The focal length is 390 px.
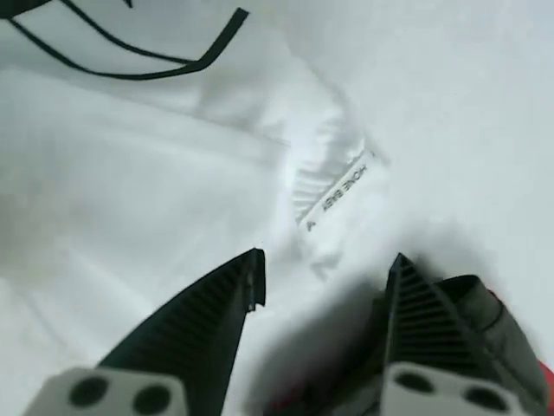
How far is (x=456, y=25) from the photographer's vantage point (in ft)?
0.592

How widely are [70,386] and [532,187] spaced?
226 mm

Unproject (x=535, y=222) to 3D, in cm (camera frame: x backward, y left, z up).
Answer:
(-21.8, -13.9, -0.8)

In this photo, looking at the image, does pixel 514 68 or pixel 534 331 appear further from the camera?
pixel 534 331

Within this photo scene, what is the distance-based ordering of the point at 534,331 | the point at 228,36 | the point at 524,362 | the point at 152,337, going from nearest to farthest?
the point at 152,337, the point at 228,36, the point at 524,362, the point at 534,331

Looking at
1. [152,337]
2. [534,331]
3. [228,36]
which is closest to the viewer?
[152,337]

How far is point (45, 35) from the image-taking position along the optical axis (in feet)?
0.527

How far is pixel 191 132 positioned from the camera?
0.591 ft

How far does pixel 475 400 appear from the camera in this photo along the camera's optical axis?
0.231ft

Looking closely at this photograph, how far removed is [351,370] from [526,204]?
0.131 metres

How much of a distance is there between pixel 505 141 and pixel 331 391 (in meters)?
0.156

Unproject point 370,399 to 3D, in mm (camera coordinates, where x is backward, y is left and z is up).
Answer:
(-185, -40, -90)

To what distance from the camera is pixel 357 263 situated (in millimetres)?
212

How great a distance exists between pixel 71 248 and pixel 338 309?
142 mm

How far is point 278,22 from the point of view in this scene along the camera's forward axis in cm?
17.1

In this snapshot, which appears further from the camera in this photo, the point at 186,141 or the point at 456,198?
the point at 456,198

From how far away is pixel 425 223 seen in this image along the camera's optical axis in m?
0.209

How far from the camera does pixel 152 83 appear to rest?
17.2cm

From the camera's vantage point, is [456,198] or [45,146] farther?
[456,198]

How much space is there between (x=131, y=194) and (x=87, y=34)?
7.0 cm

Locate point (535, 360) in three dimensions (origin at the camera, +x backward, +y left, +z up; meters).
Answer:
(-0.207, -0.133, -0.081)

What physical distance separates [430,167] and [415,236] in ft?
0.124

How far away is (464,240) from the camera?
8.49 inches
